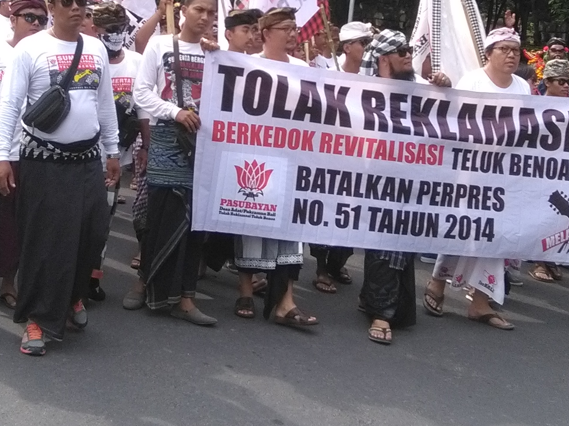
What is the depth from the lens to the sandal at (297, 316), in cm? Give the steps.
Edges: (272, 315), (318, 321)
Real size parallel to the image plane ≈ 25.4 cm
Size in the image = √((318 - 272)² + (321 - 315)²) = 46 px
Focal length ≈ 1140 px
Distance = focal length × real size / size in the image = 1140 × 25.4 / 46 = 629.5 cm
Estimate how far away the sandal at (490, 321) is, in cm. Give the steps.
Edges: (469, 315), (513, 330)
Real size parallel to the image plane ≈ 26.6 cm
Size in the image = √((513 - 469)² + (330 - 315)²) = 46 px
Distance = focal length × real size / size in the image = 1140 × 26.6 / 46 = 659.2 cm
